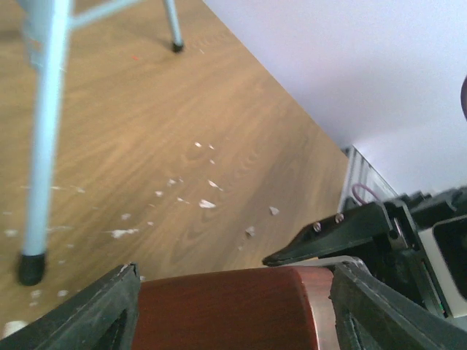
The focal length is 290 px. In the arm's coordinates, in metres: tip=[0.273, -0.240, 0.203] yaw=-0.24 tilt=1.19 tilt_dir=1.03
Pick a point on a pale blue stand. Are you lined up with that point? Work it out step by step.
Pale blue stand: pixel (51, 22)
Spot straight below the gripper: (139, 322)
Error right in the picture ≈ -0.097 m
Error up in the picture ≈ 0.144 m
Picture right, in the arm's axes = (cos(yaw), sin(yaw)) = (cos(-0.24), sin(-0.24)) = (0.971, -0.238)
Picture up, in the arm's axes = (-sin(yaw), cos(yaw)) = (0.238, 0.971)
Move = error right × picture right + error up × picture up = -0.097 × (0.971, -0.238) + 0.144 × (0.238, 0.971) = (-0.060, 0.163) m
New position = tip + move = (0.273, -0.240) + (-0.060, 0.163) = (0.213, -0.077) m
Length of the move = √((-0.060)² + 0.163²) = 0.174 m
Lined up (within 0.02 m)? 0.174 ≥ 0.02, so no
